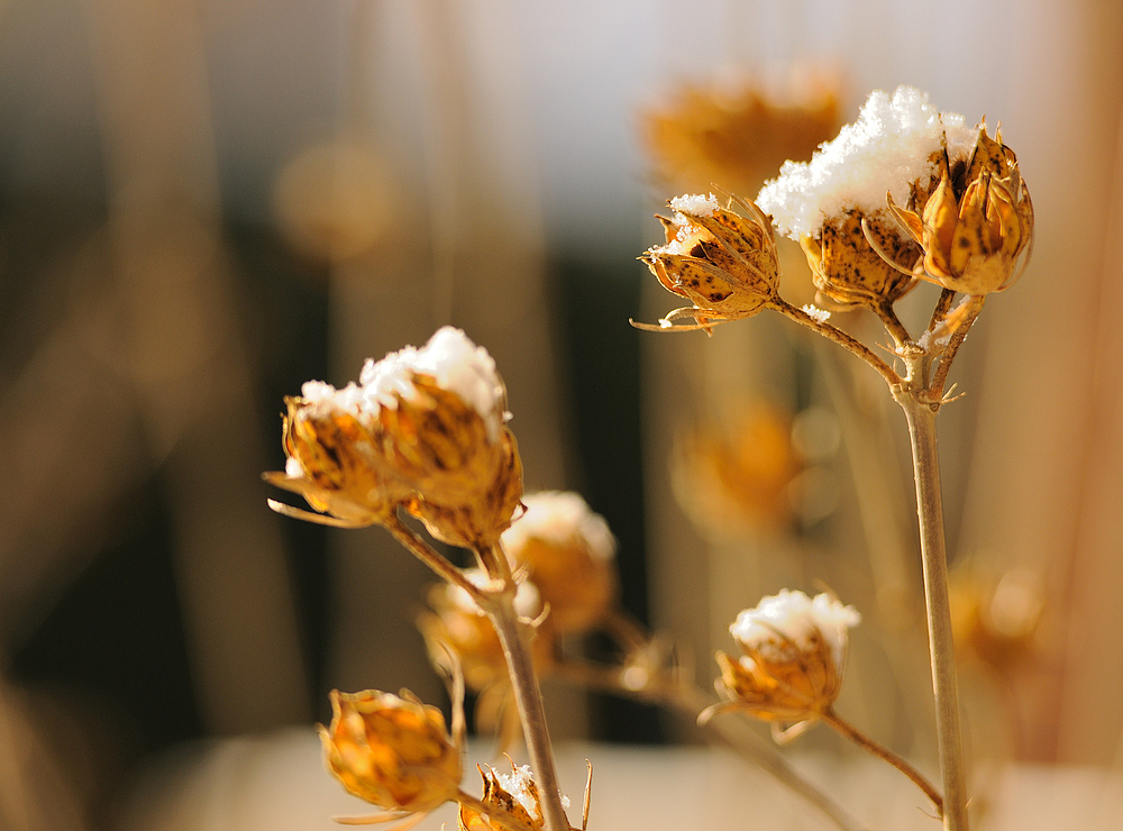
Input: the camera and the curved stem near column 837, row 339 more than 3.6 inches apart?
A. No
B. Yes
Output: B.
Input: What is the Euclidean distance between the point at column 401, row 451 and the curved stem near column 837, row 339?
A. 3.2 inches
B. 2.2 inches
Output: B.
Input: Range to the point at column 417, row 475?
A. 5.7 inches
B. 3.7 inches
Output: A.
Input: Determine whether the point at column 401, row 451 is located at a distance greater than 8.5 inches from the camera.
A. No
B. Yes
Output: A.
Input: depth of the point at column 1014, row 220
A. 3.8 inches
B. 5.7 inches
Output: B.
Input: How far does the point at column 839, row 177 lie from the point of view of this shot?
A. 1.6 inches
B. 6.0 inches
C. 3.1 inches
Output: B.
